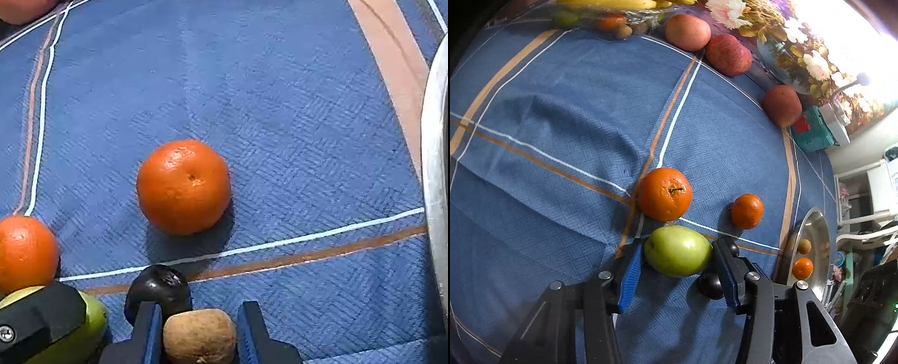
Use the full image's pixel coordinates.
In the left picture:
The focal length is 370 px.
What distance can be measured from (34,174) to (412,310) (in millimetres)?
205

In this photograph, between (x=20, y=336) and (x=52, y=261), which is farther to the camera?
(x=52, y=261)

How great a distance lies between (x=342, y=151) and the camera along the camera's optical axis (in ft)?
0.488

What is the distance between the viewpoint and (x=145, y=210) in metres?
0.142

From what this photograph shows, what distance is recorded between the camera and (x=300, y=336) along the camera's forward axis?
124 mm

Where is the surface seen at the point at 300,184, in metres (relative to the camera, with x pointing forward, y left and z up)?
(0.149, -0.031, -0.001)

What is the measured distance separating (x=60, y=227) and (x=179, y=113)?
0.278ft

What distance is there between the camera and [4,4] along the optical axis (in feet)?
0.864

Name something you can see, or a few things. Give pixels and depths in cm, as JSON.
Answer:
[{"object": "small brown fuzzy round fruit", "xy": [200, 341], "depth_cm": 11.5}]

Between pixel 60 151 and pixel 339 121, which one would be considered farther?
pixel 60 151

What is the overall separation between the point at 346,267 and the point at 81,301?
0.099 metres

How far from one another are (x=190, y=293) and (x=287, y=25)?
142mm

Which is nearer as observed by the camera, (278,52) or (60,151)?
(278,52)

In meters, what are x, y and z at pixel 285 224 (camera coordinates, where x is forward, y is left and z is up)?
(0.144, -0.024, -0.017)

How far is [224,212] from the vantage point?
0.506ft

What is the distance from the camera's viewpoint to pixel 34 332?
0.331 feet

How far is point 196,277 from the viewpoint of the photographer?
0.480 feet

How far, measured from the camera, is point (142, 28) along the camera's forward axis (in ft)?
0.726
